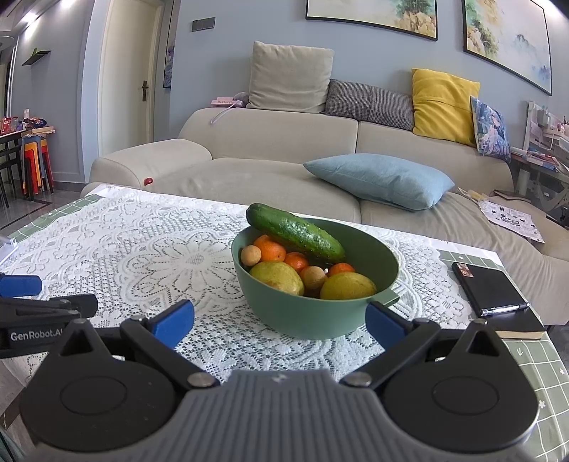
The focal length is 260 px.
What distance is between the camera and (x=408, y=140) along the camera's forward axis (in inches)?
46.89

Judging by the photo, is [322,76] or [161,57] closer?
[322,76]

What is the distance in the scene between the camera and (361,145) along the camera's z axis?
4.091 feet

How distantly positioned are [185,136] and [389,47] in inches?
51.53

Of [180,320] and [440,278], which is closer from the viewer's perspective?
[180,320]

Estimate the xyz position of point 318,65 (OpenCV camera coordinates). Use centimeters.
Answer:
(20.8, -95.2, 122.3)

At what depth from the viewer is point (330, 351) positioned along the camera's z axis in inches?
10.74

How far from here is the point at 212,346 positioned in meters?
0.266

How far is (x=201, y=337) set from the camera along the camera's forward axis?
0.901 feet

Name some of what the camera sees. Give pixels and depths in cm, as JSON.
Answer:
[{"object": "green bowl", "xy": [313, 316], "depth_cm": 23.7}, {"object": "cucumber", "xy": [295, 231], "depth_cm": 32.9}, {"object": "black notebook", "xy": [494, 299], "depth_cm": 34.2}, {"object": "yellow-green pear", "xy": [277, 278], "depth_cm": 29.4}, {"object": "yellow lemon-like fruit", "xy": [347, 286], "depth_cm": 28.8}]

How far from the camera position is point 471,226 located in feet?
2.244

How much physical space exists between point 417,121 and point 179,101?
148.7 cm

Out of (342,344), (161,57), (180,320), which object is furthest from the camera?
(161,57)

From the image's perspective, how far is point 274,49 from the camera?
47.36 inches

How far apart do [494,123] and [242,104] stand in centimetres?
147.1

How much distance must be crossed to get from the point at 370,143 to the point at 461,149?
524 millimetres

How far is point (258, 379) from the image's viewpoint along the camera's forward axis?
5.6 centimetres

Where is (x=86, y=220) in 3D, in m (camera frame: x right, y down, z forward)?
(-0.466, -0.045, 0.517)
